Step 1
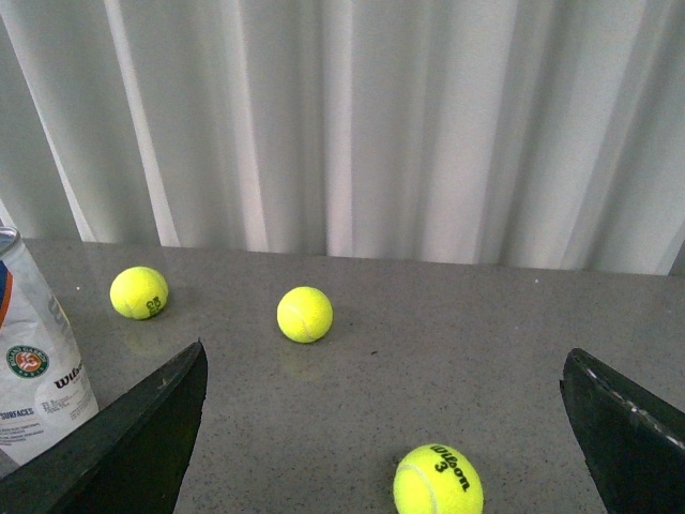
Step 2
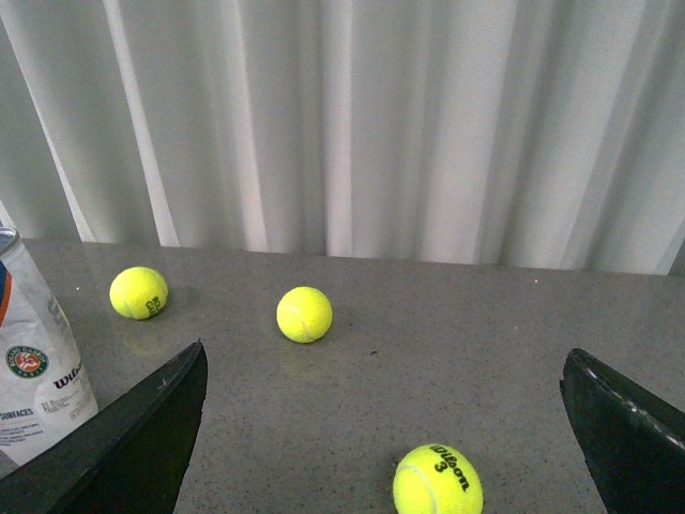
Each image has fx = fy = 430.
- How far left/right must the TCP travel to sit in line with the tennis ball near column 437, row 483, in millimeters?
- 61 mm right.
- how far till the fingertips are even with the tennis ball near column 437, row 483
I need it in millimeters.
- 109 mm more.
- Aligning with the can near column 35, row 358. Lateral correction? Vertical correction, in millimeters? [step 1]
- The move is 228 mm left and 141 mm down.
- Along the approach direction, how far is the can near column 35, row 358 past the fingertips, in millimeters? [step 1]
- About 149 mm along the axis.
